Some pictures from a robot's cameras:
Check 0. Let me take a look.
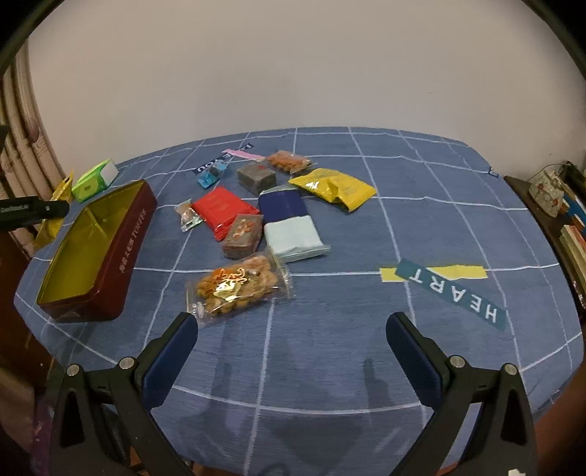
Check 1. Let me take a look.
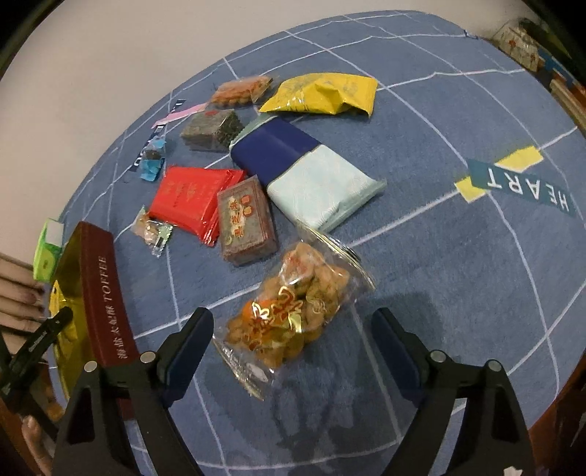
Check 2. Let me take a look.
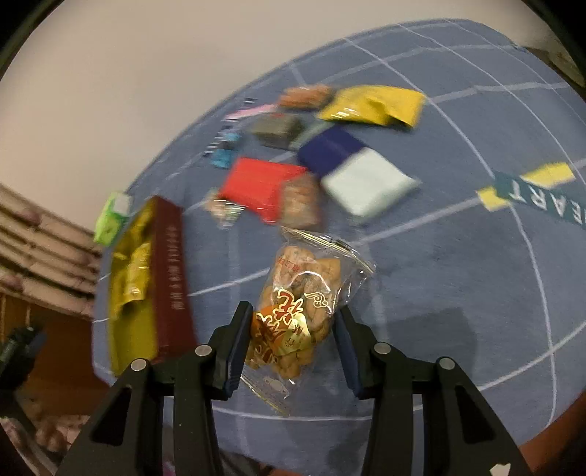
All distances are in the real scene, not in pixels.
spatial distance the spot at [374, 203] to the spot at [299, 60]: 14.7 in
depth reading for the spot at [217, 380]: 2.4 in
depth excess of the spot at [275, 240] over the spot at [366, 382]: 5.5 in
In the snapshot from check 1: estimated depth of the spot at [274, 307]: 4.2 in
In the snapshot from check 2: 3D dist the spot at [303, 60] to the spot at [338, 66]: 4.4 in
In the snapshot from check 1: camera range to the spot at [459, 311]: 3.9 in
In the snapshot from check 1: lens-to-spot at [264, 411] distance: 4.6 in
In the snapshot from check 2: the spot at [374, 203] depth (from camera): 5.9 in
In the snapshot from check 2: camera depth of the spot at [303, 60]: 12.4 in
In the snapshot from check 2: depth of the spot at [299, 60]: 12.6 in
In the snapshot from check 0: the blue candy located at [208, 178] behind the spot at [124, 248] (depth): 4.5 in
